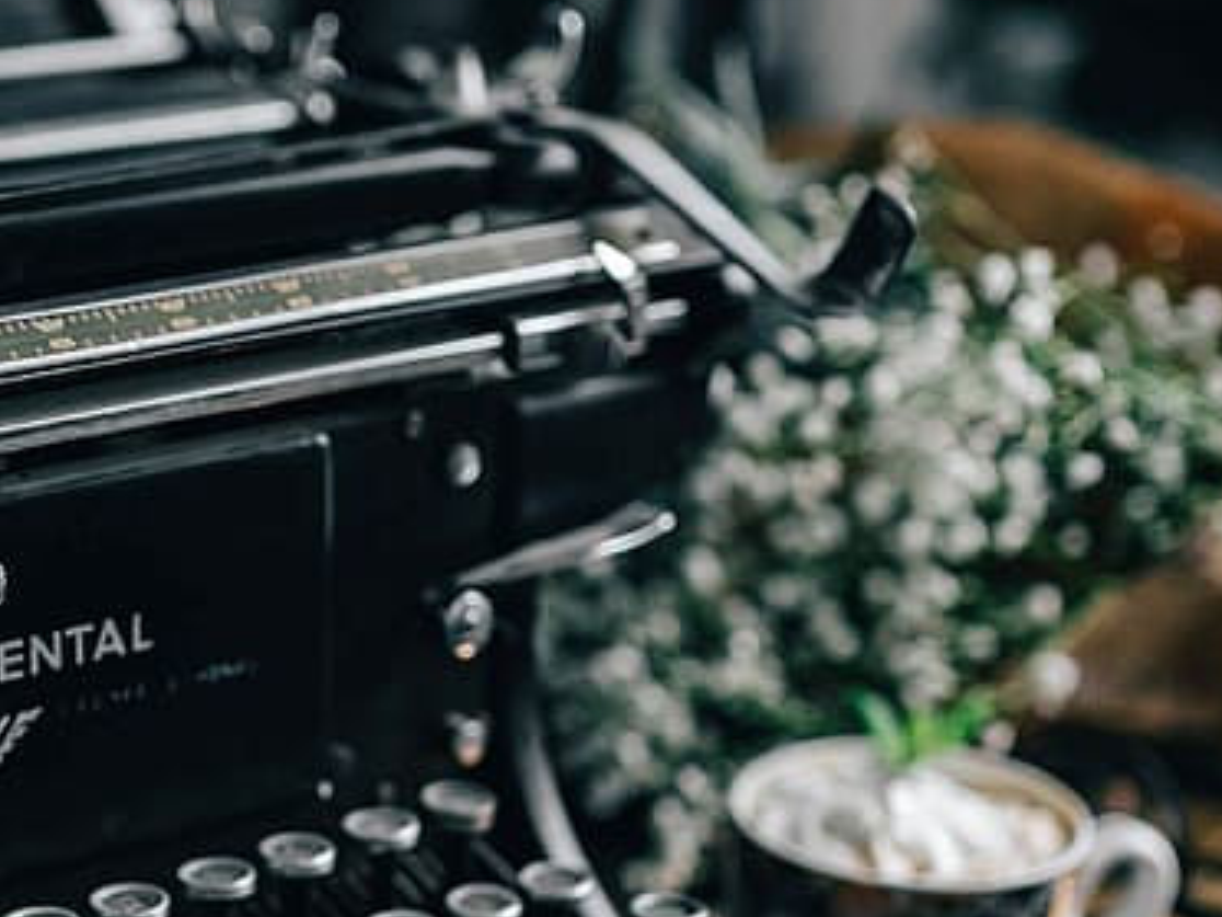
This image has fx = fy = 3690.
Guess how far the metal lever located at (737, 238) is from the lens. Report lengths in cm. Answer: Measured from the camera, the metal lever located at (737, 238) is 83.1 cm away.
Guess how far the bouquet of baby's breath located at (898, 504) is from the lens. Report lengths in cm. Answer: Measured from the camera, the bouquet of baby's breath located at (898, 504) is 93.6 cm away.
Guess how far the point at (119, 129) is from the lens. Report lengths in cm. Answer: Measured from the camera, the point at (119, 129) is 86.9 cm away.
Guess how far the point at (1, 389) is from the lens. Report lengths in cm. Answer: Measured from the camera, the point at (1, 389) is 74.9 cm away.
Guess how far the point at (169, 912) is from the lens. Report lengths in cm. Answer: Measured from the camera, the point at (169, 912) is 79.7 cm away.
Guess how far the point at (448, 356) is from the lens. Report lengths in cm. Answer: Measured from the camera, the point at (448, 356) is 80.0 cm away.
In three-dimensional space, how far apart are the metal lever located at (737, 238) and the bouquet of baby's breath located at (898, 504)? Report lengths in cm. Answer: The real-world distance between the metal lever located at (737, 238) and the bouquet of baby's breath located at (898, 504) is approximately 13.2 cm.
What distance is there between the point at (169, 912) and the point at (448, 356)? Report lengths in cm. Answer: The 3D distance between the point at (169, 912) and the point at (448, 356) comes to 13.5 cm.
